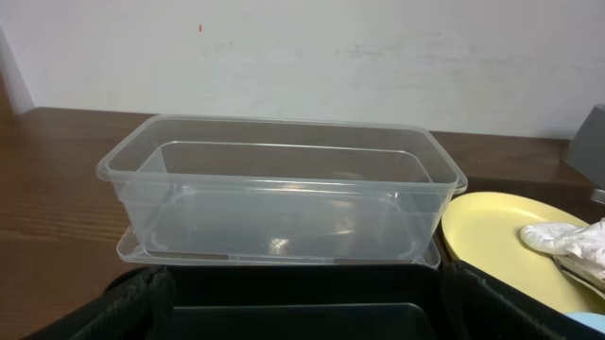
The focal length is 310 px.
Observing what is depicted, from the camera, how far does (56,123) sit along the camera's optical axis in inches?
21.93

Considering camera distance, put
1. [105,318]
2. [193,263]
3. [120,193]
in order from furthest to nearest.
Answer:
[193,263], [120,193], [105,318]

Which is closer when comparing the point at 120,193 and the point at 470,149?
the point at 120,193

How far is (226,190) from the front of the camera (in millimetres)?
251

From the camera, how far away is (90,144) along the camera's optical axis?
499 mm

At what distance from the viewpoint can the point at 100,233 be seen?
330mm

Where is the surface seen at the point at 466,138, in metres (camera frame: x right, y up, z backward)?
(0.309, 0.062, -0.586)

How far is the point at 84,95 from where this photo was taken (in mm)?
596

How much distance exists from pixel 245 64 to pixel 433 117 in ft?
1.209

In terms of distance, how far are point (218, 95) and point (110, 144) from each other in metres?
0.204

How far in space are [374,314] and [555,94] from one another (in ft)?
1.856

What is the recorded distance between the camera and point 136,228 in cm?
29.0

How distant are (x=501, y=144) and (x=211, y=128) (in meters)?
0.523

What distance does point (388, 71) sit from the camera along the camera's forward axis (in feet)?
1.797

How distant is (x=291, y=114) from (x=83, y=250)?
1.306 ft

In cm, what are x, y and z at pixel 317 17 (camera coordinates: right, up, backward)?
(2.0, 25.4, -50.7)

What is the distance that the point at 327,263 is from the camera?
11.93 inches

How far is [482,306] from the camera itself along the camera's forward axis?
75 millimetres

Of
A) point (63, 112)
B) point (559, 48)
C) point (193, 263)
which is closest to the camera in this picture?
point (193, 263)

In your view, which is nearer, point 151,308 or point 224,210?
point 151,308

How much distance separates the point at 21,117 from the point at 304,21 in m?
0.558

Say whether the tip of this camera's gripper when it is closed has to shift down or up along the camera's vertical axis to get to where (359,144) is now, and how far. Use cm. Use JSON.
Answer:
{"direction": "up", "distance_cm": 6.6}

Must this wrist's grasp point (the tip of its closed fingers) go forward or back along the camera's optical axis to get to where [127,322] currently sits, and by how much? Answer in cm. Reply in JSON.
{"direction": "back", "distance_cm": 2.4}

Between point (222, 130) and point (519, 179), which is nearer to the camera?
point (222, 130)

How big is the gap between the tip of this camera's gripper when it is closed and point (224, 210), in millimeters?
188

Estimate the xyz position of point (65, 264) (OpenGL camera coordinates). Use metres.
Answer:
(-0.232, -0.091, -0.294)

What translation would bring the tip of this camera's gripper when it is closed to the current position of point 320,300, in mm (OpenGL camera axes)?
(15, -82, -176)
